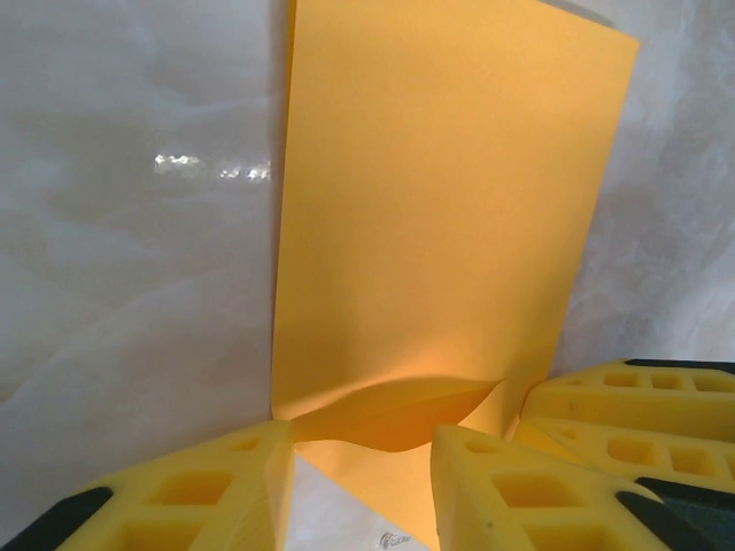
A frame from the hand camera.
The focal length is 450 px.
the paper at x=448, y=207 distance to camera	10.6 centimeters
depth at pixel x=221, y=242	8.0 centimeters
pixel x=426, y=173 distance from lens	10.0 centimeters
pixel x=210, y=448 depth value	7.7 centimeters
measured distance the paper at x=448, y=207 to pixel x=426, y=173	1.1 centimeters
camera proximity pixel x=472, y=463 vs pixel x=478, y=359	pixel x=472, y=463
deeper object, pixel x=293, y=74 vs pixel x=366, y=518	pixel x=366, y=518
